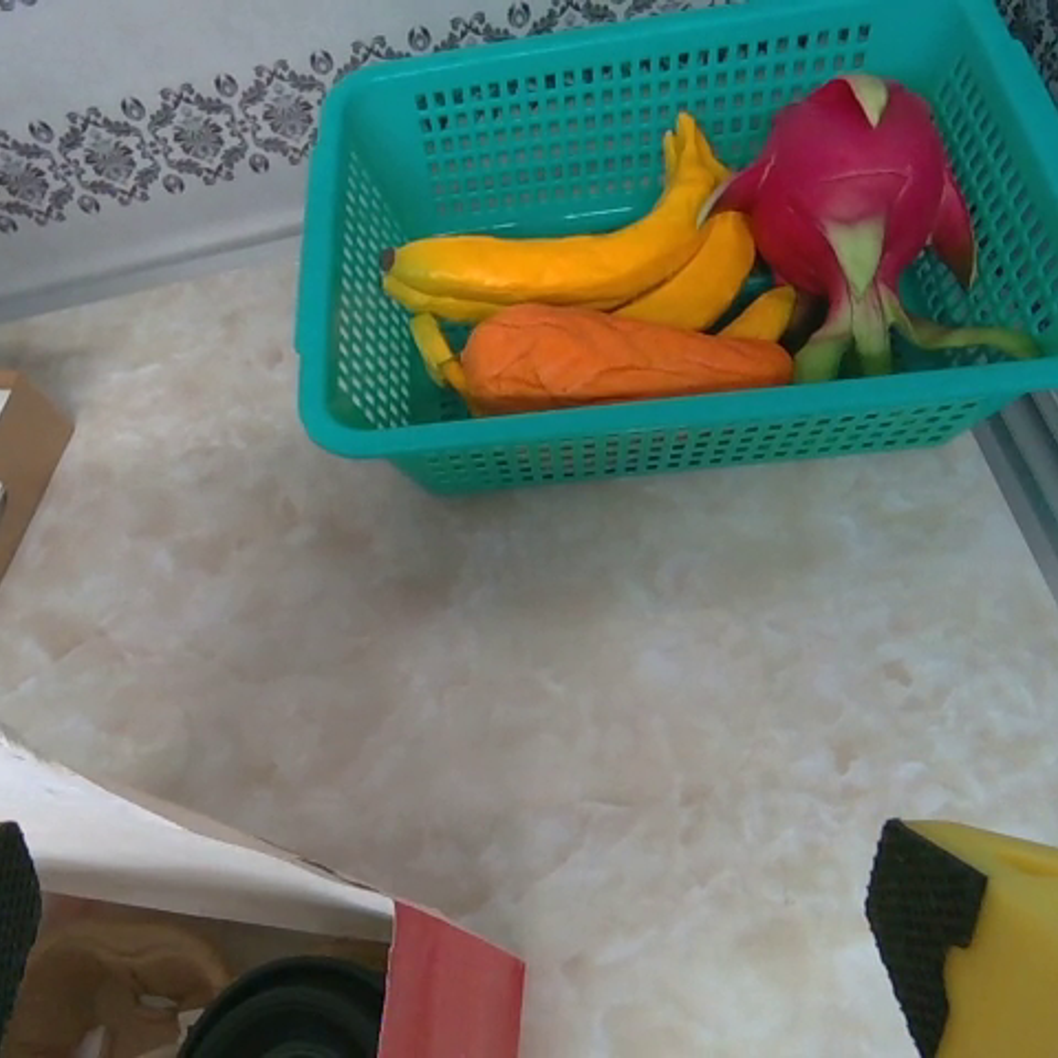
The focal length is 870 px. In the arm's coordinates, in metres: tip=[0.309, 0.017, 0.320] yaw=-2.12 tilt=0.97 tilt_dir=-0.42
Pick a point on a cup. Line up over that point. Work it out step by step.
Cup: at (285, 1017)
Where the gripper would land: (584, 976)
Offset right in the image ≈ -0.087 m
Offset up in the image ≈ -0.016 m
Image right, in the arm's axes = (cos(yaw), sin(yaw)) = (cos(-2.12), sin(-2.12)) = (-0.522, -0.853)
Image up, in the arm's axes = (-sin(yaw), cos(yaw)) = (0.853, -0.522)
Move = offset right * image right + offset up * image up = -0.087 * (-0.522, -0.853) + (-0.016) * (0.853, -0.522) = (0.032, 0.083) m
Goal = tip + move = (0.309, 0.017) + (0.032, 0.083) = (0.341, 0.100) m
Length of the move = sqrt(0.032^2 + 0.083^2) = 0.089 m
Lined up before moving (within 0.02 m)? 0.089 >= 0.02, so no
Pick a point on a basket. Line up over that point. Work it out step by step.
Basket: at (624, 452)
Where the gripper would land: (584, 976)
Offset right in the image ≈ 0.039 m
Offset up in the image ≈ 0.226 m
Image right, in the arm's axes = (cos(yaw), sin(yaw)) = (cos(-2.12), sin(-2.12)) = (-0.522, -0.853)
Image up, in the arm's axes = (-sin(yaw), cos(yaw)) = (0.853, -0.522)
Move = offset right * image right + offset up * image up = 0.039 * (-0.522, -0.853) + 0.226 * (0.853, -0.522) = (0.172, -0.151) m
Goal = tip + move = (0.309, 0.017) + (0.172, -0.151) = (0.481, -0.134) m
Length of the move = sqrt(0.172^2 + (-0.151)^2) = 0.229 m
Lined up before moving (within 0.02 m)? 0.229 >= 0.02, so no
